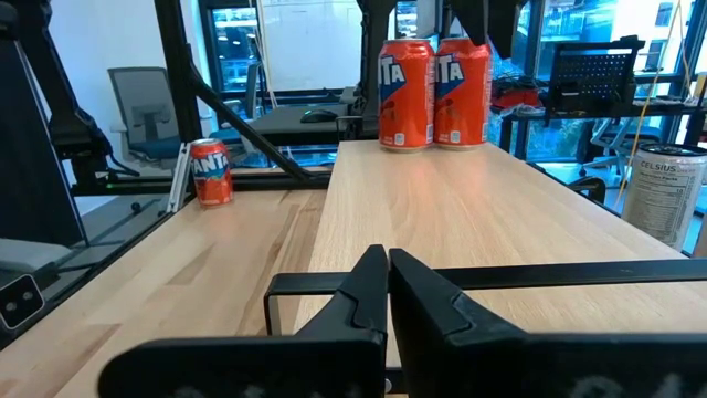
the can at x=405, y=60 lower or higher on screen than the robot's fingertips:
higher
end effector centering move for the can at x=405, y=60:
right by 3.9 cm, up by 6.1 cm
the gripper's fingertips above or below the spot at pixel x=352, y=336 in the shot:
above
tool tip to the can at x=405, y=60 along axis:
32.3 cm
